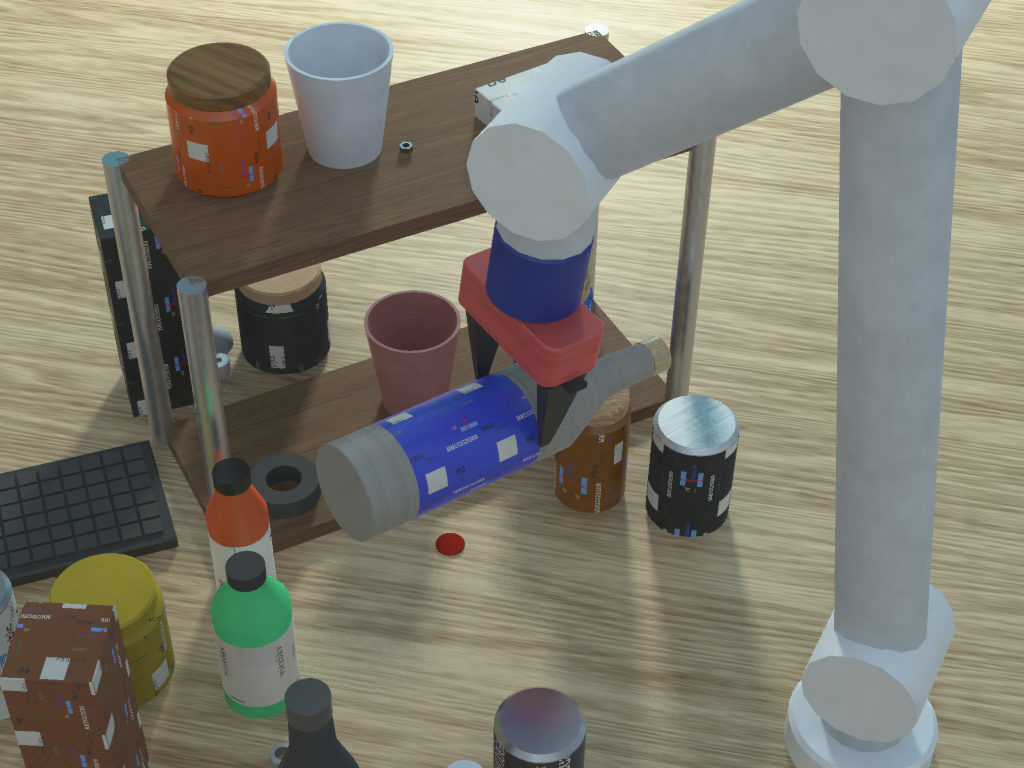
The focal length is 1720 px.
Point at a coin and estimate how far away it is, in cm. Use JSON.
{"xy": [450, 544], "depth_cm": 150.9}
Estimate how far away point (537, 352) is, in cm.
120.0
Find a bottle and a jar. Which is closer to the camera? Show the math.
Bottle: at (461, 442), depth ~ 125.2 cm
Jar: at (285, 321), depth ~ 161.8 cm
Depths: 125.2 < 161.8
Answer: bottle
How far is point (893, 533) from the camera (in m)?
1.161
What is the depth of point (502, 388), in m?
1.286
